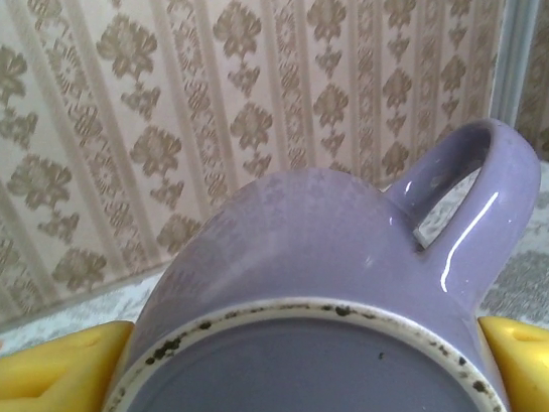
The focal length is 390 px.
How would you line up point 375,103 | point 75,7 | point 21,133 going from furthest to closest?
point 375,103 > point 21,133 > point 75,7

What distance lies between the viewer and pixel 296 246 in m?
0.07

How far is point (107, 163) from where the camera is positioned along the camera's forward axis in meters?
0.52

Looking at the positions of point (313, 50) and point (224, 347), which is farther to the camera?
point (313, 50)

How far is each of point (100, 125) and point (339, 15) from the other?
14.62 inches

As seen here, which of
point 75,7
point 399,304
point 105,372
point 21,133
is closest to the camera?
point 399,304

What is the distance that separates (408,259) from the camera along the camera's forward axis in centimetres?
7.3

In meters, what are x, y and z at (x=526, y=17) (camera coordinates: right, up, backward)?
(0.479, 0.358, -0.705)

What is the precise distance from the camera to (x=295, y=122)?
61.5 centimetres

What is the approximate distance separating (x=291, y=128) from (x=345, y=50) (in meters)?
0.15

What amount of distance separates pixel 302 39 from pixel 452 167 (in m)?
0.52

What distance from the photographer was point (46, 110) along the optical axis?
46.1 centimetres

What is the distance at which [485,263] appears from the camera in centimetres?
7.3

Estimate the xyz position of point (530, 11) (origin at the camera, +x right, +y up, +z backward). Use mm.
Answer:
(482, 366, -697)

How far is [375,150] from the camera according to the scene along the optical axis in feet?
2.34

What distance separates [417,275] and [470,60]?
80.9 centimetres

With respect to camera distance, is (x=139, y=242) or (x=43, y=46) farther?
(x=139, y=242)

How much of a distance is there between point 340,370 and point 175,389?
2.7 cm

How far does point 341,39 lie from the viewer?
590mm

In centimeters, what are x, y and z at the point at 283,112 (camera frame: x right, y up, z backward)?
(1.4, 14.3, -59.7)

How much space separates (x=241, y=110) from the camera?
56.6 centimetres

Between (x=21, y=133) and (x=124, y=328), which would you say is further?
(x=21, y=133)

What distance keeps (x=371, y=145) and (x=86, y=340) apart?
26.46 inches
